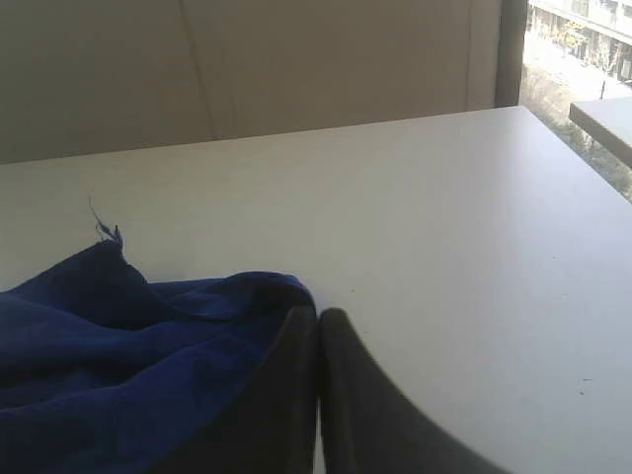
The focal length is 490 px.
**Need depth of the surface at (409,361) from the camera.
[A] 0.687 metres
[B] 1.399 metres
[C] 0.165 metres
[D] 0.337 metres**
D

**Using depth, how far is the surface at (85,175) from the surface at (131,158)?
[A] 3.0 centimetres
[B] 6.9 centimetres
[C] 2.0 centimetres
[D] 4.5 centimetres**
B

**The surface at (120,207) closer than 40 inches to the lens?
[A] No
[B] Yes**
B

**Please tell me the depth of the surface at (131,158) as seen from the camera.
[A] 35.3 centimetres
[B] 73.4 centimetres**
B

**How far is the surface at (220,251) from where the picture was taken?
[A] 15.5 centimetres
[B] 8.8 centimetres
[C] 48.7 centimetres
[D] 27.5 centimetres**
C

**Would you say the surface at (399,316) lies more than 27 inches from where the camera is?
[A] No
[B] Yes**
A

